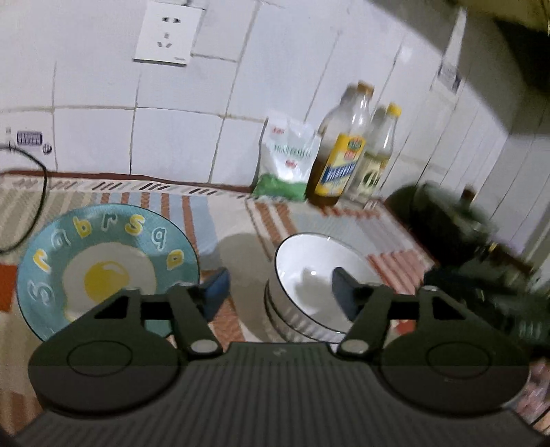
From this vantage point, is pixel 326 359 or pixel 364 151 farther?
pixel 364 151

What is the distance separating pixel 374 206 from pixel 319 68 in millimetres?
375

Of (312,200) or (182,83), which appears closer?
(182,83)

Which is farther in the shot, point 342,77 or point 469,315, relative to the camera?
point 342,77

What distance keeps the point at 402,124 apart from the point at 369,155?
158mm

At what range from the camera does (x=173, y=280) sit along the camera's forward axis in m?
0.24

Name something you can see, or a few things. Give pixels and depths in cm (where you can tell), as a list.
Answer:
- striped cloth (241, 220): 41.3 cm
- white bowl (315, 280)
- egg plate (107, 272): 22.5 cm

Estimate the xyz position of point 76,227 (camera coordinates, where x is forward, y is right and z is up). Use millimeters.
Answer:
(239, -242, -19)

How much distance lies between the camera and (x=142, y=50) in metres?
0.28

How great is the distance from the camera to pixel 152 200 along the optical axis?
1.222 feet

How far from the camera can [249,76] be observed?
0.38m

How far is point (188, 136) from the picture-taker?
0.41 meters

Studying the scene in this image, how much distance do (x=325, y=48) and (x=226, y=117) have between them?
21.7 centimetres

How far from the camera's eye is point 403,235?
0.56 metres

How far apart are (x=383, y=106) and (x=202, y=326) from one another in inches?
22.63

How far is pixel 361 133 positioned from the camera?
45.9 cm

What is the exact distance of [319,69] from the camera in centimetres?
40.9

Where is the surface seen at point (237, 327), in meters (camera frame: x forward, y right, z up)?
(0.258, -0.044, -0.126)
